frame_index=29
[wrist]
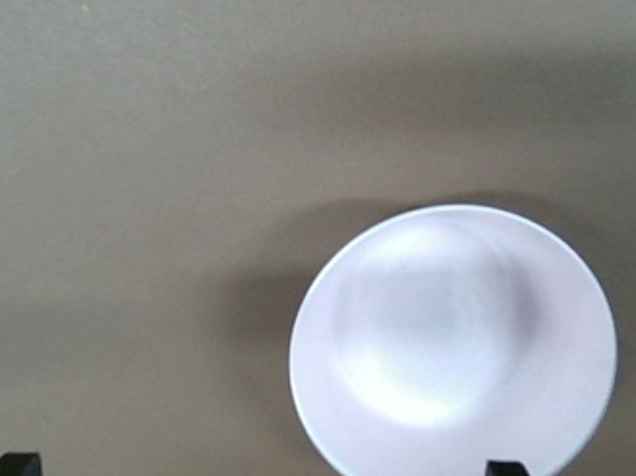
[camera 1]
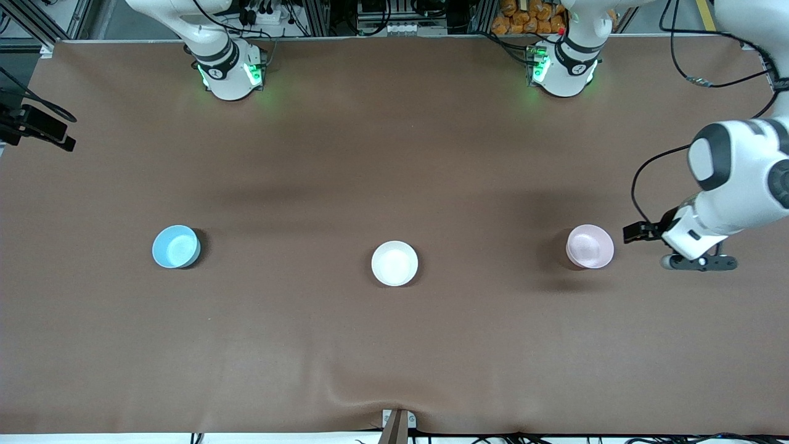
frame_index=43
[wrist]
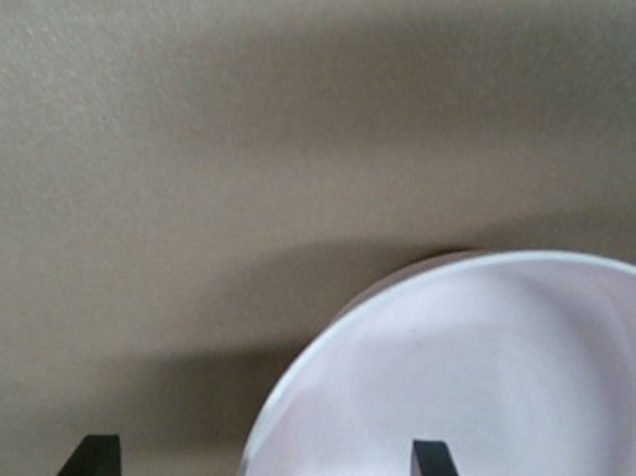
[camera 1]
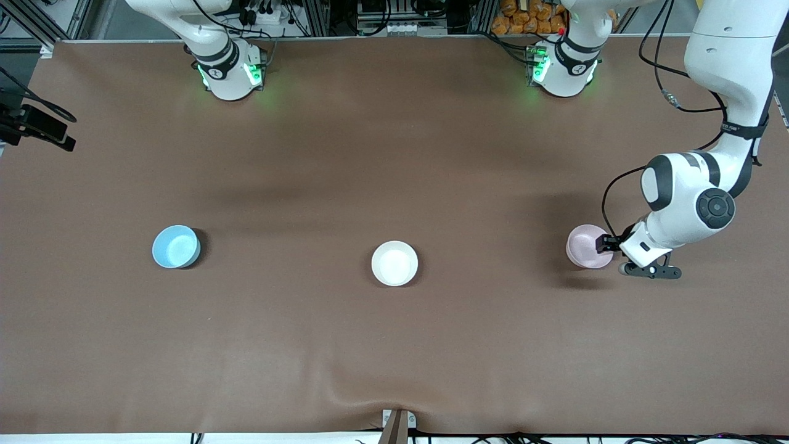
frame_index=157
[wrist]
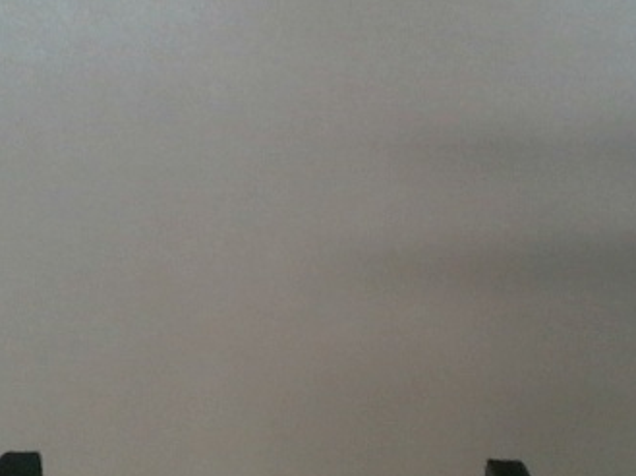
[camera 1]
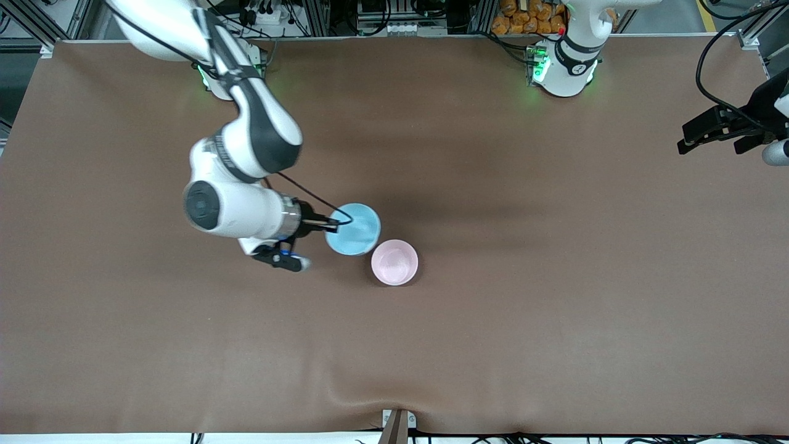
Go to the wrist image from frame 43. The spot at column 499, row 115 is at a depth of 17.7 cm.
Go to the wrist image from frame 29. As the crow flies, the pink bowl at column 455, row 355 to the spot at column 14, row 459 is 20.6 cm.
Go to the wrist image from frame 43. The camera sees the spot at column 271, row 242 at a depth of 18.3 cm.
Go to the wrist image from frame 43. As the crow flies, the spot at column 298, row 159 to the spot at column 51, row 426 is 9.3 cm.
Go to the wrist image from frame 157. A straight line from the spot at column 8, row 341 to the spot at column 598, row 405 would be 51.3 cm long.
